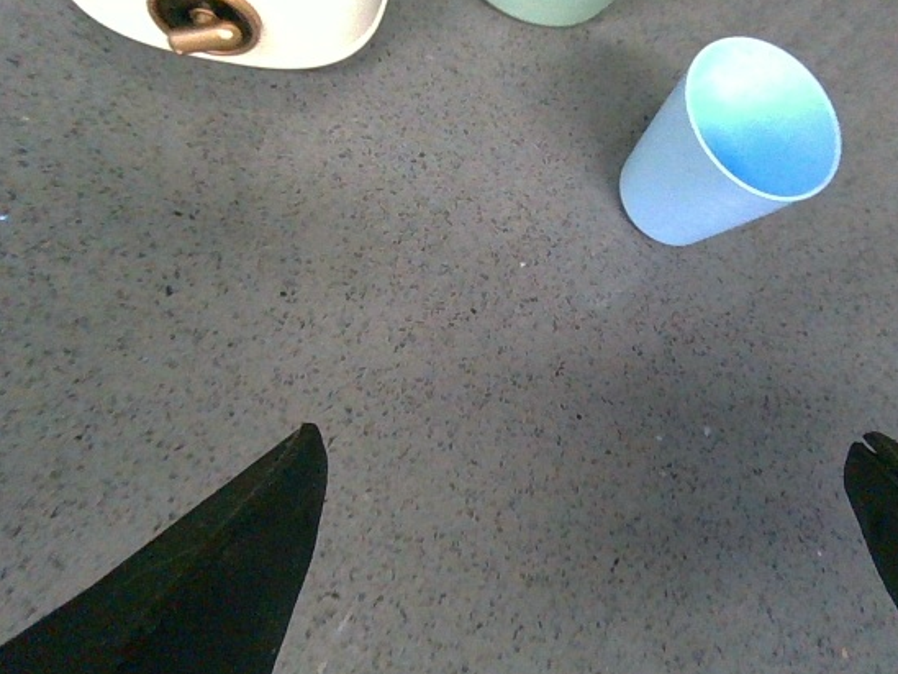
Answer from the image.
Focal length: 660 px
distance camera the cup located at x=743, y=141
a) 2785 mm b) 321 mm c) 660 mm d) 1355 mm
b
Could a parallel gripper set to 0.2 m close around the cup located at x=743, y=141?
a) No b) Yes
b
